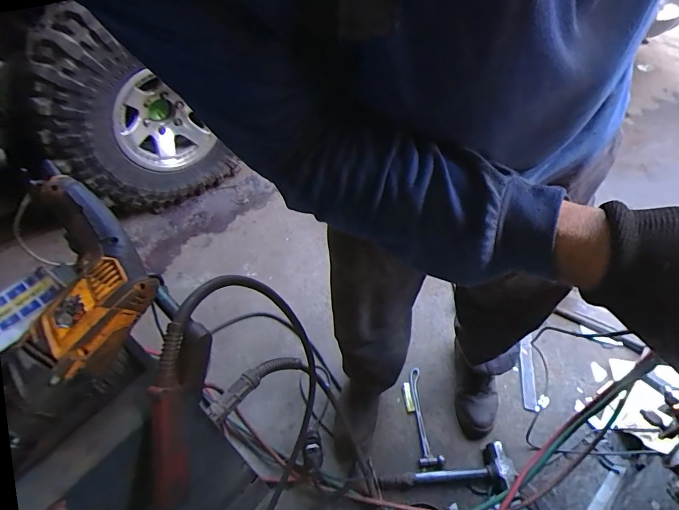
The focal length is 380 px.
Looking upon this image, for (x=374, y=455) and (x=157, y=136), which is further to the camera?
(x=157, y=136)

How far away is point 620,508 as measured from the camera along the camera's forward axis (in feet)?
2.927

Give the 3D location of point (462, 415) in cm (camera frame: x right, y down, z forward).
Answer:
(35.4, 46.0, 108.5)

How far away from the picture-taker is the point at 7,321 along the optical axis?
49.2 centimetres

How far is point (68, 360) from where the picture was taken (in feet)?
1.242

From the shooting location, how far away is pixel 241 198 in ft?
6.065

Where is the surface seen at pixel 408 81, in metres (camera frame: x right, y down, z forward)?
(0.044, -0.110, 0.240)

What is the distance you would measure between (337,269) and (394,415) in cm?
64.4

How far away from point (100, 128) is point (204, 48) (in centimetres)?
139.4

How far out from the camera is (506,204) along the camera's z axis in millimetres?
244

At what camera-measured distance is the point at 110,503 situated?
0.425 metres

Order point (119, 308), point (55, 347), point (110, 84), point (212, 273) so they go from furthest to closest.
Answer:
point (212, 273) → point (110, 84) → point (119, 308) → point (55, 347)

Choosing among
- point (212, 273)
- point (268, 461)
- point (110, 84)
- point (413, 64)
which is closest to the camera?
point (413, 64)

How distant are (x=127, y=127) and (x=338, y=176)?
58.73 inches

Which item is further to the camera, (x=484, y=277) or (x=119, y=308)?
(x=119, y=308)

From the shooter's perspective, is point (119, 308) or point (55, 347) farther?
point (119, 308)

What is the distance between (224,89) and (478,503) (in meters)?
1.076

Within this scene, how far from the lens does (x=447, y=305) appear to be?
1.371 m

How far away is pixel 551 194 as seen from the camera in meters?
0.238

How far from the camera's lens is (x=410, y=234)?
0.285 m

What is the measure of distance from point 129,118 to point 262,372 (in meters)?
1.204

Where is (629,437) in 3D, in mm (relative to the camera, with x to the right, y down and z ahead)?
(814, 512, 1062)

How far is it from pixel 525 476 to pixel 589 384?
1.343 ft
